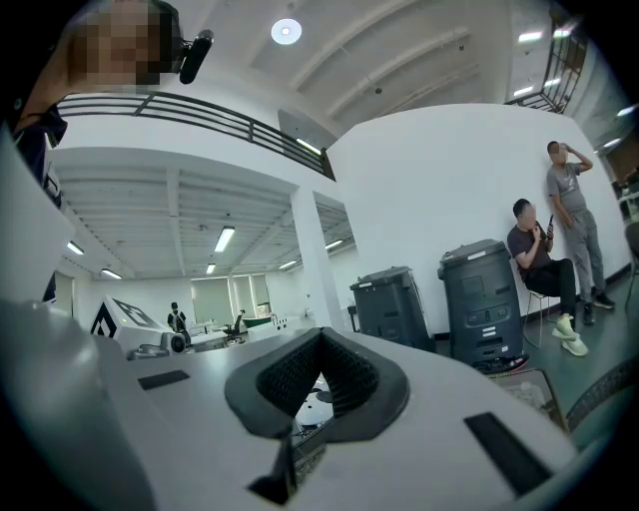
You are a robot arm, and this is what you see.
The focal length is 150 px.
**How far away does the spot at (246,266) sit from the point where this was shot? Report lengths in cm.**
499.5

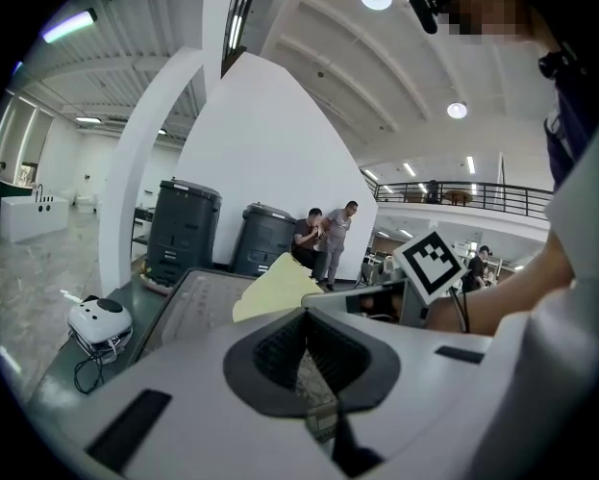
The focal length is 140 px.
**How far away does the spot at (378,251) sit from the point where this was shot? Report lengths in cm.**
690.0

